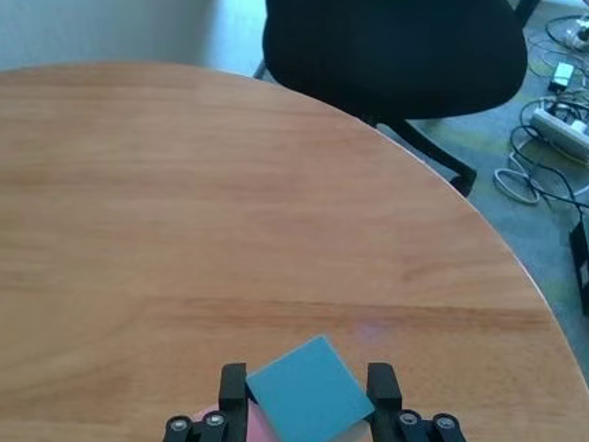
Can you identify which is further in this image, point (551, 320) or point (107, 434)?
point (551, 320)

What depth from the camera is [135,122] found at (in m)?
0.409

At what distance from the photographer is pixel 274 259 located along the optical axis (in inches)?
13.02

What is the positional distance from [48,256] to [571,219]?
4.456ft

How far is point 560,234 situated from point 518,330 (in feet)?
3.835

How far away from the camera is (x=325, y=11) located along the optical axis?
3.754ft

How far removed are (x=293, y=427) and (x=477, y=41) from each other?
1.084 m

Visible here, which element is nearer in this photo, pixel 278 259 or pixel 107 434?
pixel 107 434

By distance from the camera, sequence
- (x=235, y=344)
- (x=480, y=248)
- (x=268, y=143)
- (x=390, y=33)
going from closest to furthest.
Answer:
1. (x=235, y=344)
2. (x=480, y=248)
3. (x=268, y=143)
4. (x=390, y=33)

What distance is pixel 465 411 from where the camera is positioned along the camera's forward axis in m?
0.274

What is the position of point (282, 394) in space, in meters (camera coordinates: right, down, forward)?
(-0.004, 0.054, 0.166)

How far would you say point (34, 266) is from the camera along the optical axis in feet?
1.048

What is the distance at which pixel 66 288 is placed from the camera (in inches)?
12.22

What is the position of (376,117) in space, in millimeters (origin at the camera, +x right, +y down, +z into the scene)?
(165, -209, 1098)

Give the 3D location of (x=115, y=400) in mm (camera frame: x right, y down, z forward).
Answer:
(-92, 92, 268)

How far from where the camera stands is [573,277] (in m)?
1.262

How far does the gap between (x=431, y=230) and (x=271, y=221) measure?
0.104 metres

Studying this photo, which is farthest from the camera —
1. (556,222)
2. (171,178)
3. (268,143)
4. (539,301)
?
(556,222)

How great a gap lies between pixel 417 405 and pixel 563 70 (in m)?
1.783

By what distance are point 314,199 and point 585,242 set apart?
1116 mm

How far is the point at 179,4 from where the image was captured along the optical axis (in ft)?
3.495

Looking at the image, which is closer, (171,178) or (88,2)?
(171,178)

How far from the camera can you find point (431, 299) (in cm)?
31.7
